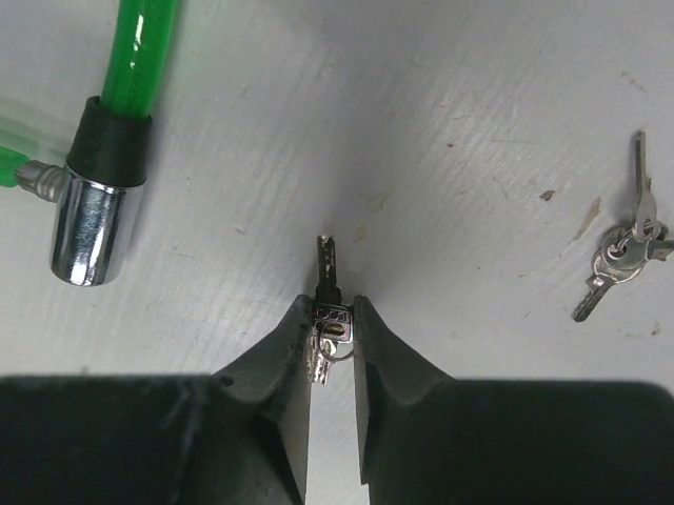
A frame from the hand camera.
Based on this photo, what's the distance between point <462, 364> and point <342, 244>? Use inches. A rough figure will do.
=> ~3 inches
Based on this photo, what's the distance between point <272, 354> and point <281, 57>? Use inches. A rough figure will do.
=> ~3 inches
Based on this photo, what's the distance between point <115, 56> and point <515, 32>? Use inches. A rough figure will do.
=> ~4 inches
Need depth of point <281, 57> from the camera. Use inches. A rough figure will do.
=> ~4 inches
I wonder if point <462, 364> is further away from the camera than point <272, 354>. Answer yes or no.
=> yes
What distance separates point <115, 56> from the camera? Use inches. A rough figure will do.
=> ~4 inches
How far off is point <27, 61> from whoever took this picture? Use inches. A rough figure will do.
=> ~5 inches
